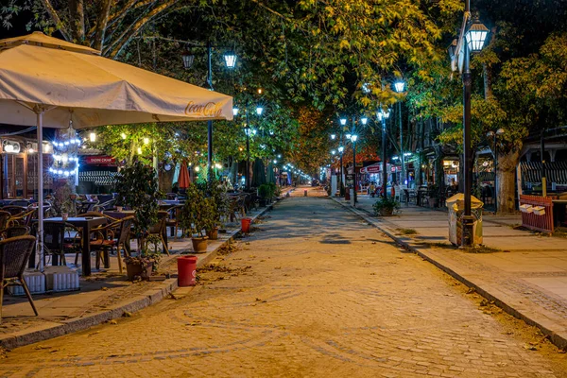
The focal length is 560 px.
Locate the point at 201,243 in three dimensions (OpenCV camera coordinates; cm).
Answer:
(-189, 126, 1301)

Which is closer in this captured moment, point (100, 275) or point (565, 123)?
point (100, 275)

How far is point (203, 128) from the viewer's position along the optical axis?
2452 centimetres

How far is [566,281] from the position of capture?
902 cm

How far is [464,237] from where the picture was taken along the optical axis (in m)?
13.4

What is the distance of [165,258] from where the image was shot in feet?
39.3

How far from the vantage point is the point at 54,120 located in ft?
35.5

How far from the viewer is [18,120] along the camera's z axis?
34.6 feet

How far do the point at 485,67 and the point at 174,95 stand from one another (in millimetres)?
18116

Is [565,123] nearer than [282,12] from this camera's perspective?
No

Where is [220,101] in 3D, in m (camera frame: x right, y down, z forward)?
(-0.98, -1.37, 8.77)

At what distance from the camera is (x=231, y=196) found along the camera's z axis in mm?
23938

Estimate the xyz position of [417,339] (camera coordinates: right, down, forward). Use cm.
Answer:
(145, 164, 609)

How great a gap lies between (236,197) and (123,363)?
57.7 feet

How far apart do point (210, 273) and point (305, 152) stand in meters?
56.9

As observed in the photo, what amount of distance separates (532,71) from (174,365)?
63.9 feet

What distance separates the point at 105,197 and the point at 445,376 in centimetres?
1909

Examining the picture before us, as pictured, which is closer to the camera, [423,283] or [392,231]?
[423,283]

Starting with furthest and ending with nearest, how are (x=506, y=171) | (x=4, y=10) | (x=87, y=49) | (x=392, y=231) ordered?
(x=506, y=171), (x=392, y=231), (x=4, y=10), (x=87, y=49)

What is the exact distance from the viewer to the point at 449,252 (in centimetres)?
1302

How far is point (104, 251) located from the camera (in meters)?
10.6

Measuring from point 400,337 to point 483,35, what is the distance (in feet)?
30.7

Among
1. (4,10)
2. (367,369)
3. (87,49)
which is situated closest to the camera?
(367,369)
